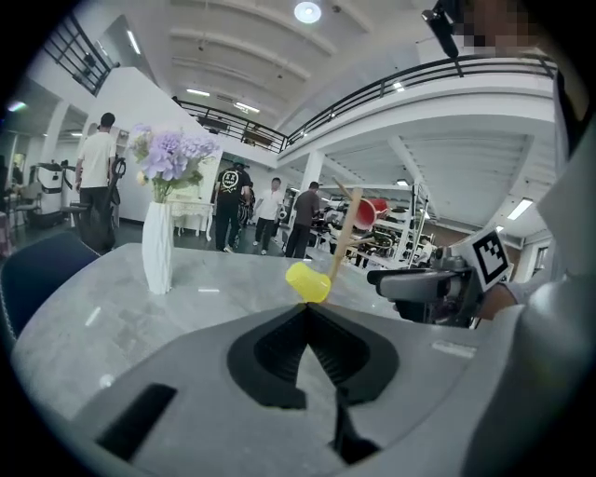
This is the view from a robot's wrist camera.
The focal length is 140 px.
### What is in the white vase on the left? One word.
Flowers

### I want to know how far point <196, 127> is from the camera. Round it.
2.2 meters

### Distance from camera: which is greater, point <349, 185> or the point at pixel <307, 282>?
point <349, 185>

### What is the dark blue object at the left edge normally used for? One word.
Sitting

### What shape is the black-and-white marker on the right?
Square

